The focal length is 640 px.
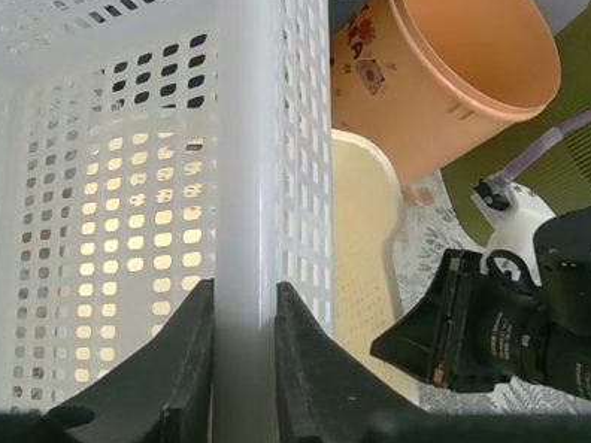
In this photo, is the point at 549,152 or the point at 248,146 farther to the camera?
the point at 549,152

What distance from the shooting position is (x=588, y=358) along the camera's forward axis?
391 mm

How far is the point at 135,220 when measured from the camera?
0.251 meters

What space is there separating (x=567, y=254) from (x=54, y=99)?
0.277 m

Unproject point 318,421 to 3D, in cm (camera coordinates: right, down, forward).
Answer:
(0.2, 2.2, 7.2)

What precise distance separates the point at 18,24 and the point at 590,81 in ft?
2.142

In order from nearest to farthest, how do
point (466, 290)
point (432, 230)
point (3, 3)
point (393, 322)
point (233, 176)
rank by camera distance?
point (233, 176) → point (3, 3) → point (466, 290) → point (393, 322) → point (432, 230)

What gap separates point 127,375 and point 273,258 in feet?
0.137

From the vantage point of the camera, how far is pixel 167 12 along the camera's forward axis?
0.841 ft

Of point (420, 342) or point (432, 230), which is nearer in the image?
point (420, 342)

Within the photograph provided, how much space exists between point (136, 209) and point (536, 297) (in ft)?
0.996

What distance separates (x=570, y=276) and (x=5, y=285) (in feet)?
0.955

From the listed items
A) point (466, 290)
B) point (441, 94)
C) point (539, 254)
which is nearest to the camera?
point (539, 254)

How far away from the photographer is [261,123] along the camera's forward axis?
0.415 ft

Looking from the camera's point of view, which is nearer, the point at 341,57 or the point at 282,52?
the point at 282,52

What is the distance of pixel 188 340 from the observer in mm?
103

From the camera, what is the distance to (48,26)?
10.58 inches

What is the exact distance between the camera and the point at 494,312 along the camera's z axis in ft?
1.472

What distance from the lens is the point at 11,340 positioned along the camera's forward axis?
0.268 m

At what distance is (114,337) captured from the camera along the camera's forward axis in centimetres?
24.1

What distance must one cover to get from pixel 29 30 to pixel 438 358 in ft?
1.129

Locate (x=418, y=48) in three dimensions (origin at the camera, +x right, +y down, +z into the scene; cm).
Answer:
(11.9, -17.0, 63.4)

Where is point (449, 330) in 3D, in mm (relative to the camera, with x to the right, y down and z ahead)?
(108, 77, 460)
